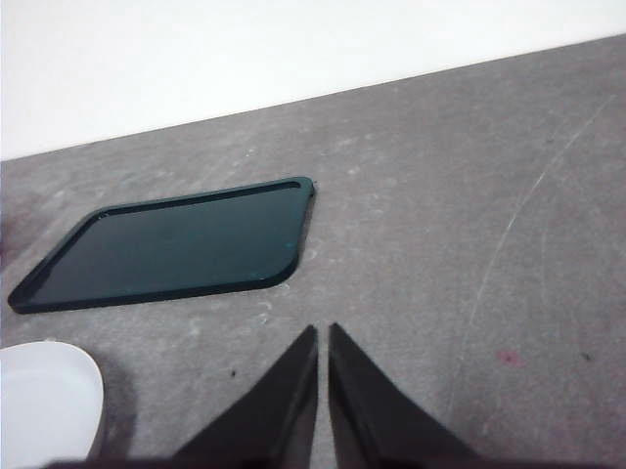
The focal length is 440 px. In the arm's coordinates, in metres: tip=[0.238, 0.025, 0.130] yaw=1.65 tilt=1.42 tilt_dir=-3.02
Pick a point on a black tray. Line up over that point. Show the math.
Black tray: pixel (167, 243)
Where the gripper would land: below the picture
Gap right in the picture ≈ -0.175 m
Gap up in the picture ≈ 0.262 m
Picture right, in the arm's axes = (cos(yaw), sin(yaw)) = (cos(1.65), sin(1.65)) = (-0.079, 0.997)
Picture up, in the arm's axes = (-sin(yaw), cos(yaw)) = (-0.997, -0.079)
Move = gap right × picture right + gap up × picture up = -0.175 × (-0.079, 0.997) + 0.262 × (-0.997, -0.079) = (-0.247, -0.195) m
Goal = tip + move = (0.238, 0.025) + (-0.247, -0.195) = (-0.009, -0.170) m
Distance to move = √((-0.247)² + (-0.195)²) = 0.315 m
Lined up to begin with (within 0.02 m)? 0.315 ≥ 0.02, so no
